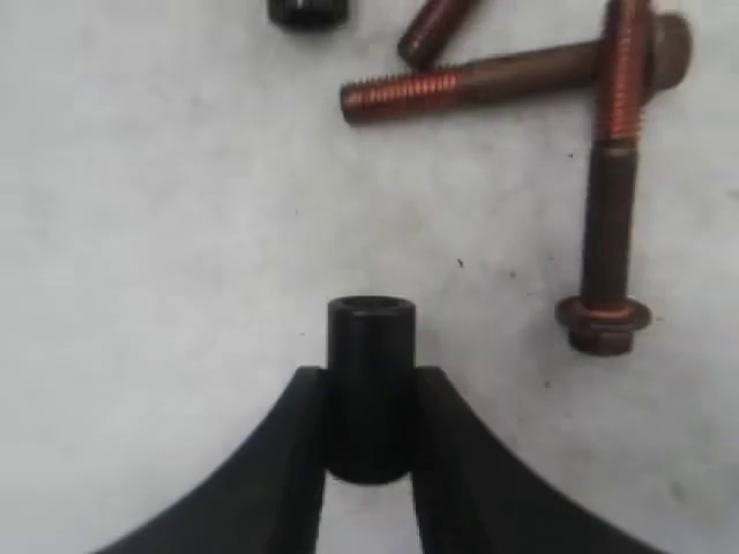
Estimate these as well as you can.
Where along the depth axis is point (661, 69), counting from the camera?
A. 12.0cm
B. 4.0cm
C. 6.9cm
A.
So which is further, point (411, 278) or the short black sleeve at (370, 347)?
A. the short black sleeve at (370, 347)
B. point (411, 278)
B.
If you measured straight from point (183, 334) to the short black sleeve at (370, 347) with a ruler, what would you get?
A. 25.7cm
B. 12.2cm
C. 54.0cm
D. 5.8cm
D.
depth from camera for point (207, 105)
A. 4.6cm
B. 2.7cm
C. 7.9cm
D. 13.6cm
D.
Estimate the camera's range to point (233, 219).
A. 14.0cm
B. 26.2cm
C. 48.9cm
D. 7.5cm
A.
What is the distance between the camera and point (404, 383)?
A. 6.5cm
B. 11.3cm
B.
